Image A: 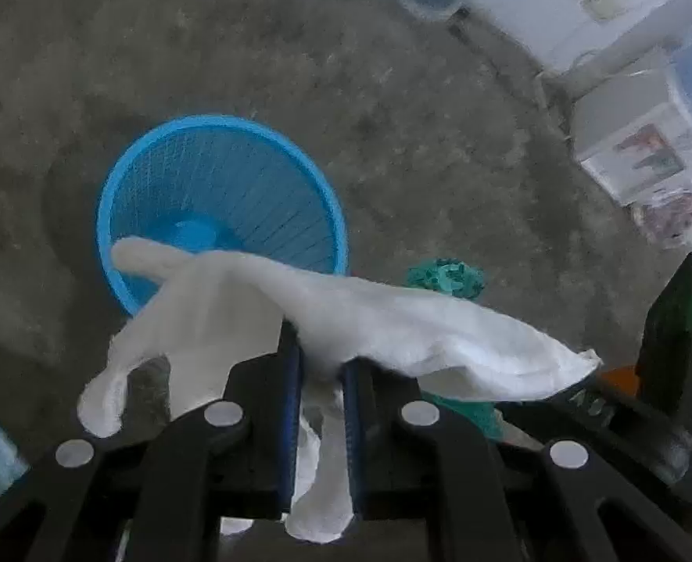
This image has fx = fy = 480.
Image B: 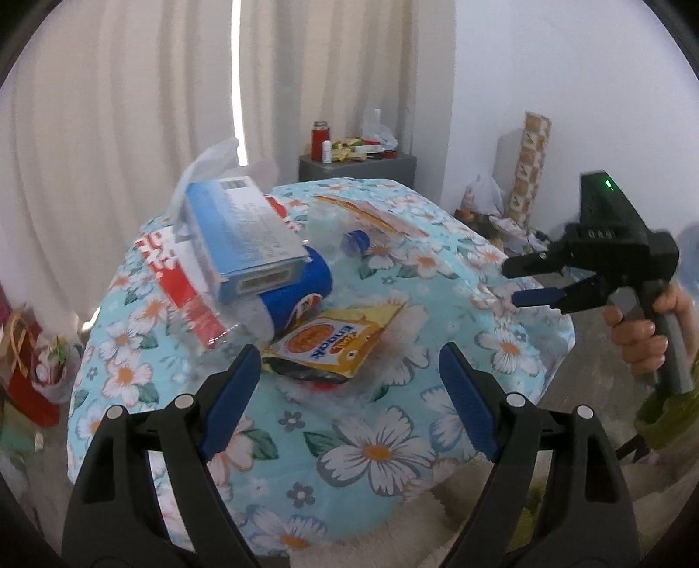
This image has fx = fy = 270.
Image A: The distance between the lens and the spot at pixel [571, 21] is 45.2 inches.
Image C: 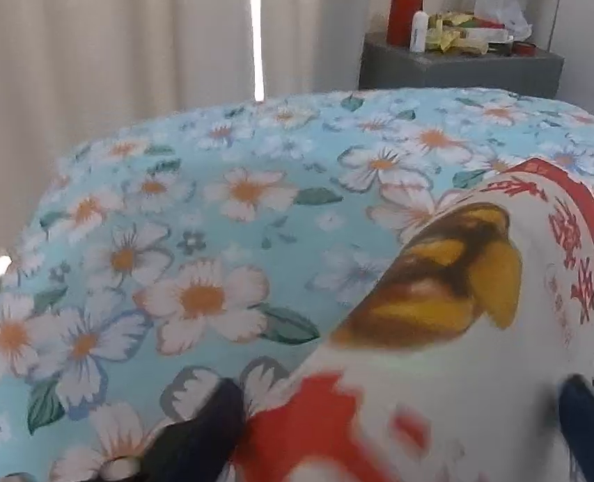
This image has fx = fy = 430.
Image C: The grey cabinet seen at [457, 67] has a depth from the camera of 37.2 inches.
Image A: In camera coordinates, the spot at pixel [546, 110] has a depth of 49.8 inches.
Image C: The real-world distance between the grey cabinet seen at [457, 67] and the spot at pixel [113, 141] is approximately 33.4 inches.
